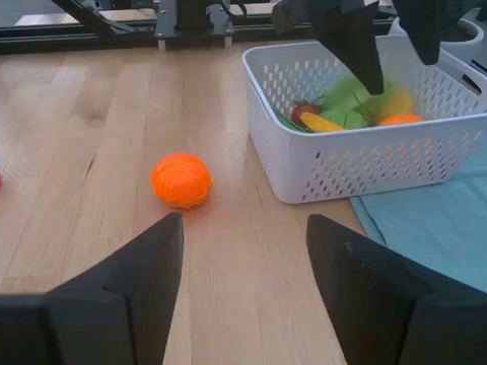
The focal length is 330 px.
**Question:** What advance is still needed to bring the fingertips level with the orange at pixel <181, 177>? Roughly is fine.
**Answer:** 16 cm ahead.

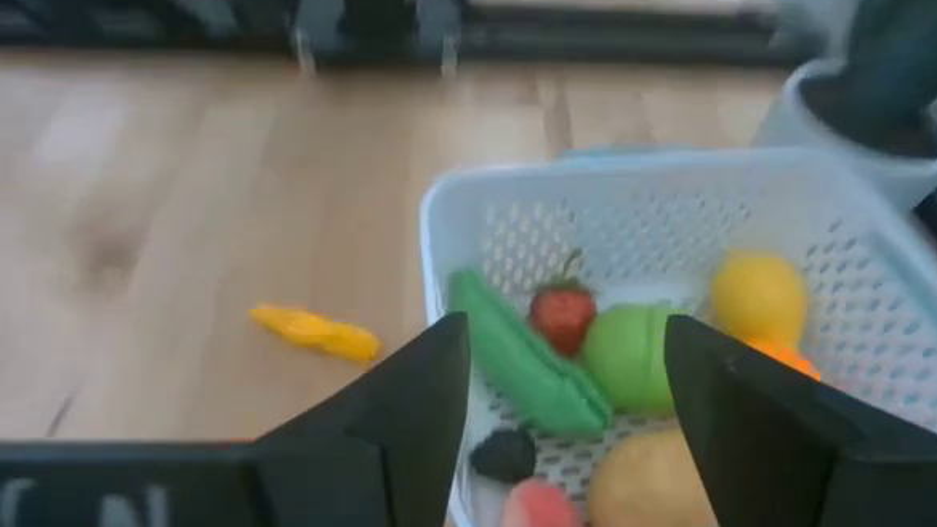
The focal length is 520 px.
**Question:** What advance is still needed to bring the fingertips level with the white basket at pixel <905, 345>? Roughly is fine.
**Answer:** 9 cm ahead.

